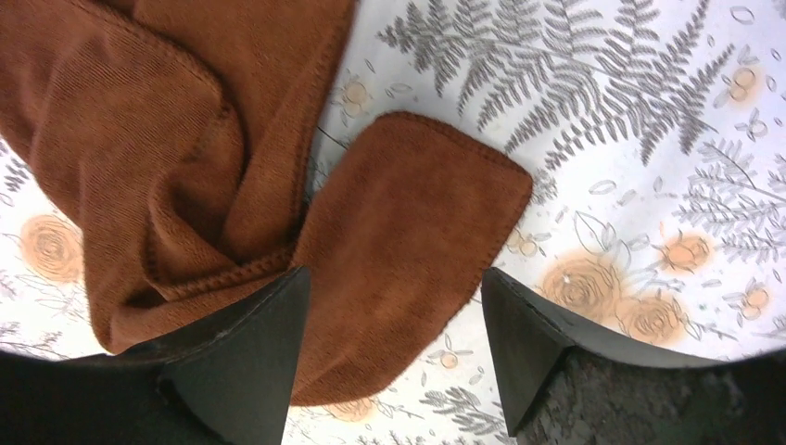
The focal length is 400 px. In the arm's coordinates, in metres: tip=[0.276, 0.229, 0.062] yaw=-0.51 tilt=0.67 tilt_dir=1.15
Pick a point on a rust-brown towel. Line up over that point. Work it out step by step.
Rust-brown towel: pixel (162, 95)
Going straight down, the gripper lands at: (402, 242)
Error right in the image ~ -0.115 m
Error up in the image ~ 0.071 m
Image right, in the arm's axes = (cos(yaw), sin(yaw)) = (cos(-0.51), sin(-0.51)) = (0.873, -0.488)
Image up, in the arm's axes = (-sin(yaw), cos(yaw)) = (0.488, 0.873)
Move = error right * image right + error up * image up = -0.115 * (0.873, -0.488) + 0.071 * (0.488, 0.873) = (-0.066, 0.118) m
Goal = tip + move = (0.276, 0.229) + (-0.066, 0.118) = (0.210, 0.347) m
Length of the move = sqrt((-0.066)**2 + 0.118**2) = 0.135 m
Lined up to begin with (within 0.02 m)? 0.135 >= 0.02, so no
